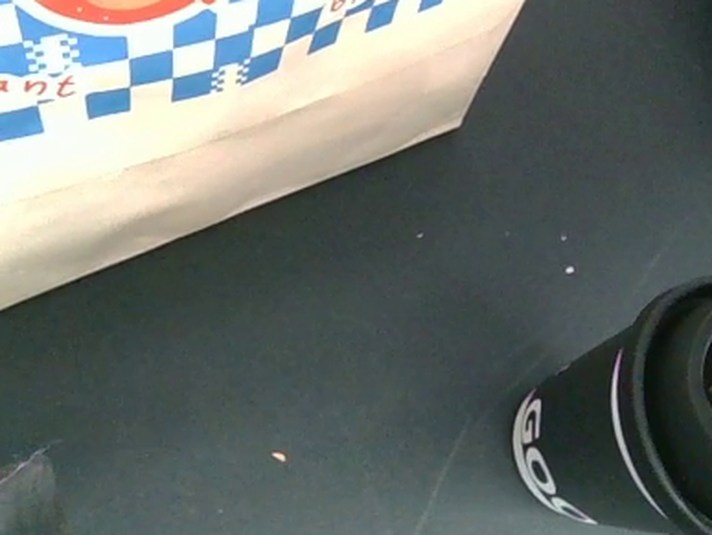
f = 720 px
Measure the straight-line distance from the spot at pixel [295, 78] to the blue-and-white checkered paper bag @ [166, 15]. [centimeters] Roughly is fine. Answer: about 6 cm
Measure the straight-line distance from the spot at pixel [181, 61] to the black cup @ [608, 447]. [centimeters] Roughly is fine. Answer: about 17 cm
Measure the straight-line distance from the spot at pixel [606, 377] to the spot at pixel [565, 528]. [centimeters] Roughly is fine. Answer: about 11 cm
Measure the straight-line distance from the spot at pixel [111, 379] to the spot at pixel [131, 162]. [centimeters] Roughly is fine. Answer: about 9 cm
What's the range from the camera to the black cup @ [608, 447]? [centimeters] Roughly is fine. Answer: about 22 cm
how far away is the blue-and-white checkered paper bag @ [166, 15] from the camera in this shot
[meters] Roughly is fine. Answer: about 0.18 m
